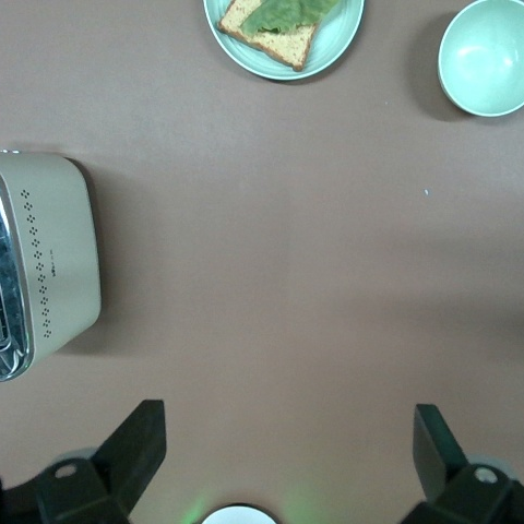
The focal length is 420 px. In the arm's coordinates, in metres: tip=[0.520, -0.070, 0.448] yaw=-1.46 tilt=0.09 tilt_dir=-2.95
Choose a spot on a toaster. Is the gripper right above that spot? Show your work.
Toaster: pixel (31, 246)
Going straight down, the gripper lands at: (307, 254)
Offset right in the image ≈ -0.292 m
Offset up in the image ≈ 0.040 m
Image right, in the arm's axes = (cos(yaw), sin(yaw)) = (cos(-1.46), sin(-1.46)) = (0.111, -0.994)
Image up, in the arm's axes = (-sin(yaw), cos(yaw)) = (0.994, 0.111)
Move = offset right · image right + offset up · image up = -0.292 · (0.111, -0.994) + 0.040 · (0.994, 0.111) = (0.007, 0.295) m
New position = tip + move = (0.520, -0.070) + (0.007, 0.295) = (0.527, 0.225) m
Distance to move = √(0.007² + 0.295²) = 0.295 m
Lined up (within 0.02 m)? 0.295 ≥ 0.02, so no
